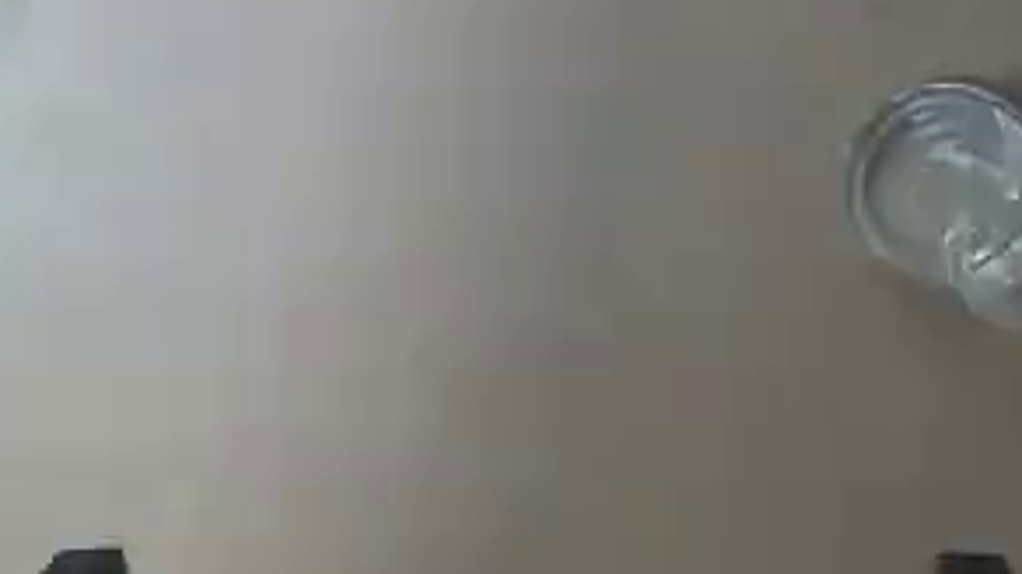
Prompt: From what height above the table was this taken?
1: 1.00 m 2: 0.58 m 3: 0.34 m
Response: 2

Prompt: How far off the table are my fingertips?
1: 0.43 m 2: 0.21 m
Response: 1

